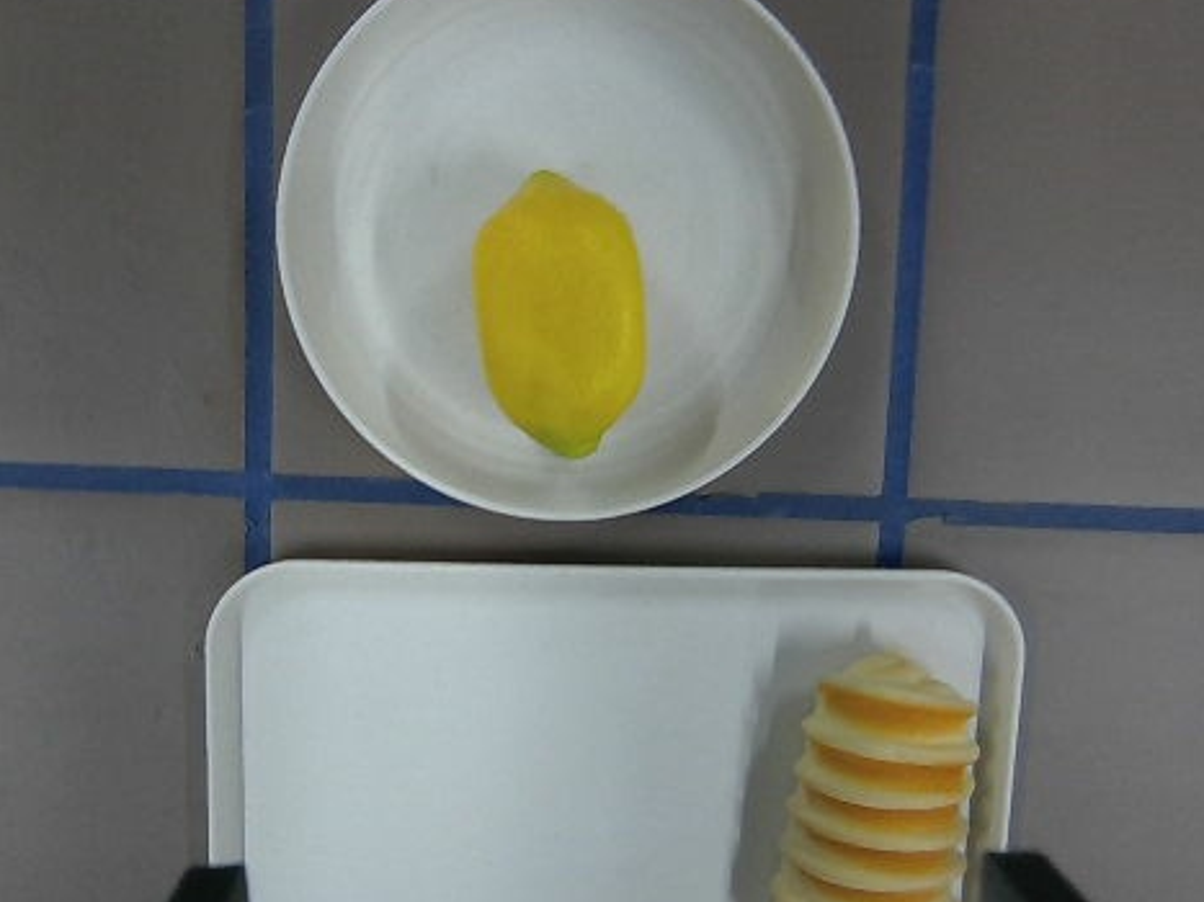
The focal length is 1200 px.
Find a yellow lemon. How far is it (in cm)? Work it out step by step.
Position in the image: (555, 256)
Edges: (553, 173), (568, 456)
Size in the image = √((568 - 553)² + (456 - 173)²) = 283 px
Physical size ≈ 9.4 cm
Distance = focal length · physical size / size in the image = 1200 · 9.4 / 283 = 39.9 cm
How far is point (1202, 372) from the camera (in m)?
0.45
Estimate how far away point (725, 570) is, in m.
0.45
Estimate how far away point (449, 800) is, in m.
0.47
